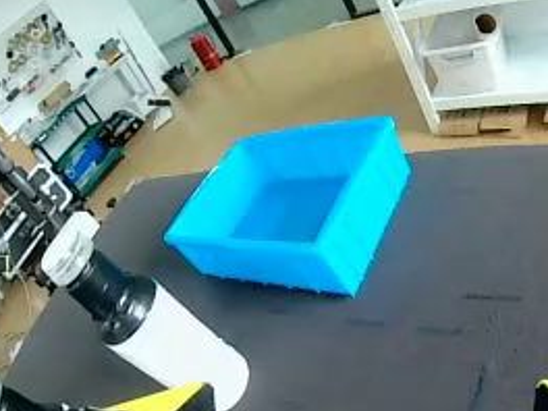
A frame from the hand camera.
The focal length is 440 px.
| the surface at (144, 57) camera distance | 4.8 m. |
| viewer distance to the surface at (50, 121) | 4.0 m. |
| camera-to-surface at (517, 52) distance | 1.5 m. |
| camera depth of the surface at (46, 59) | 4.0 m. |
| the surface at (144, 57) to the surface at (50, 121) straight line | 1.4 m. |
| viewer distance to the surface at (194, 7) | 4.2 m. |
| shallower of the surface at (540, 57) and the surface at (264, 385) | The surface at (264, 385). |
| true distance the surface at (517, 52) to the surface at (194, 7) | 3.6 m. |
